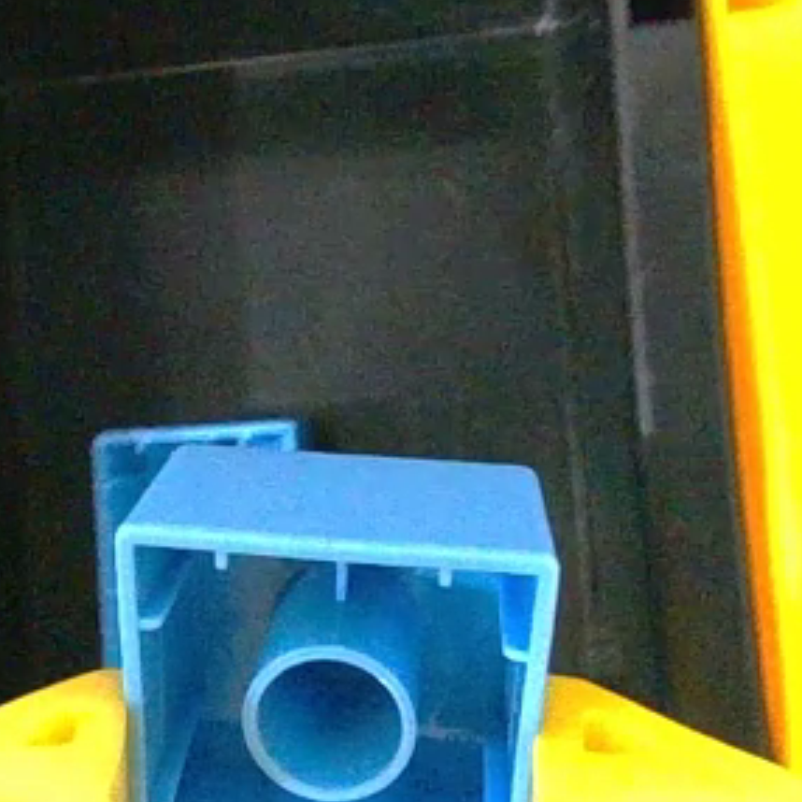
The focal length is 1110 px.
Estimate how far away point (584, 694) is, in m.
0.09
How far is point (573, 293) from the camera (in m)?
0.18
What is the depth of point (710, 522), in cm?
10.8
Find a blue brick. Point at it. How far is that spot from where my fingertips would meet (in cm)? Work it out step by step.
Where the fingertips would meet: pixel (326, 743), depth ≈ 9.3 cm
Blue brick: pixel (335, 615), depth ≈ 8.7 cm
Forward = object depth - fingertip depth = 8.7 - 9.3 = -0.6 cm
Right of the fingertips ≈ 0.1 cm
Down from the fingertips ≈ -1.2 cm
Total distance = √(forward² + right² + down²) = √((-0.6)² + 0.1² + (-1.2)²) = 1.3 cm
